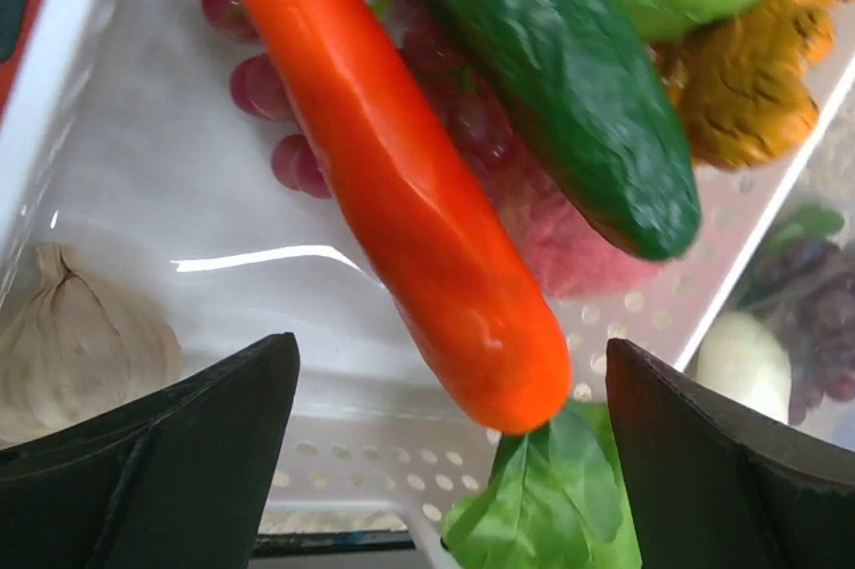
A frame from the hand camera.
Q: How big is the gap between the gripper tips and the orange-yellow leafy toy located at (x=743, y=81) in inches?
A: 4.1
Q: Give the along-axis distance from the fingertip plane to the green cucumber located at (x=546, y=81). Answer in inches.
A: 1.2
Q: With a tolerance of 1.1 inches, is the gripper pointed at the green cucumber located at (x=546, y=81)?
A: no
Q: Depth estimate for the garlic bulb located at (x=69, y=345), please. Answer in inches.
A: 5.9
